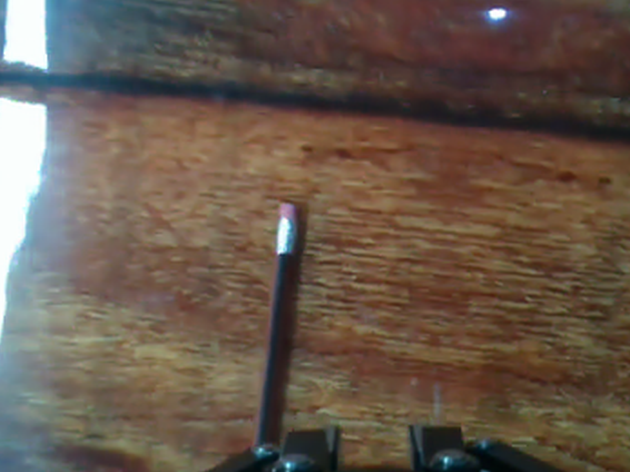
What's the depth to the surface at x=527, y=98? (in centimetres) Digits only.
=> 31.7
What's the camera's distance to the surface at x=227, y=269? (in centimetres) Digits only.
=> 34.3
What distance is the surface at x=383, y=180 from the camera at? (in centimetres) Digits only.
=> 32.9
How far is it from the surface at x=140, y=329 over to the surface at x=369, y=91? (in centimetres) Digits only.
=> 13.7
Straight-line distance, the surface at x=527, y=98 to the surface at x=383, y=180? (in centimetres) Digits only.
=> 6.6
